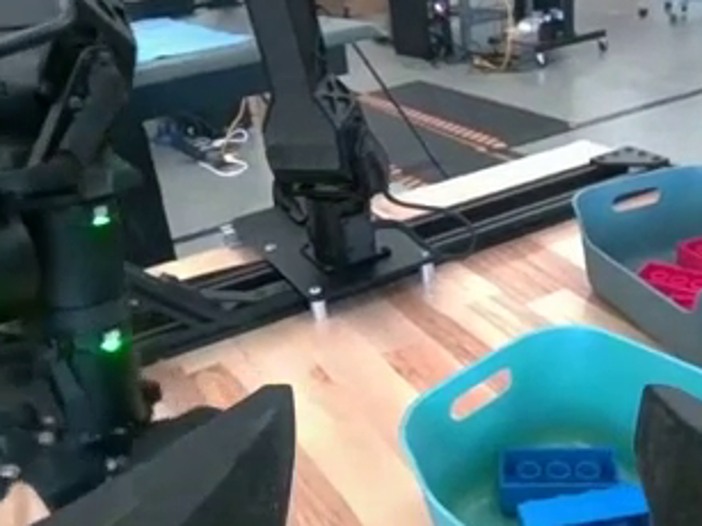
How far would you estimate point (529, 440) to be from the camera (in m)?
0.423

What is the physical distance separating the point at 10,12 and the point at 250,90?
69.2 cm

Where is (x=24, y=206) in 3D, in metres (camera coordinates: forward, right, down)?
(0.317, -0.135, -0.023)

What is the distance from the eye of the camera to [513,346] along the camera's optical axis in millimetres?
408

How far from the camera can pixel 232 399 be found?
0.540 metres

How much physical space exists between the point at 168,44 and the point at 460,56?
405.3 cm

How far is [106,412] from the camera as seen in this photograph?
1.141 ft

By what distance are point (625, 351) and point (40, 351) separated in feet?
0.968

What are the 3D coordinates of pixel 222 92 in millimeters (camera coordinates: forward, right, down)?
(992, -165, -221)

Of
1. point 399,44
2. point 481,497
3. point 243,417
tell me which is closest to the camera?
point 243,417

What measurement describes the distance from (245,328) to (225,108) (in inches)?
18.26

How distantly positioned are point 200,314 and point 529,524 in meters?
0.340

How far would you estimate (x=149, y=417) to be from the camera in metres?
0.376

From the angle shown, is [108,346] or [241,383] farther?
[241,383]

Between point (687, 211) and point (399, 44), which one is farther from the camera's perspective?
point (399, 44)

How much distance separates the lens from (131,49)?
35.0cm

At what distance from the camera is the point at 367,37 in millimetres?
1097

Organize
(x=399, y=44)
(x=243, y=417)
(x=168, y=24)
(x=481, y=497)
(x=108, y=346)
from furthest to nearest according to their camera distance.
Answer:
(x=399, y=44)
(x=168, y=24)
(x=481, y=497)
(x=108, y=346)
(x=243, y=417)

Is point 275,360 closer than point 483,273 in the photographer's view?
Yes

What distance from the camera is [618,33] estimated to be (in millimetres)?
4993

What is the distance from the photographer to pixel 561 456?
400mm

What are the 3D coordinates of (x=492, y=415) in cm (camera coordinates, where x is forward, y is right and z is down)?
(40.7, 7.9, 8.5)

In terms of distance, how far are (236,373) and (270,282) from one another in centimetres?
13.0
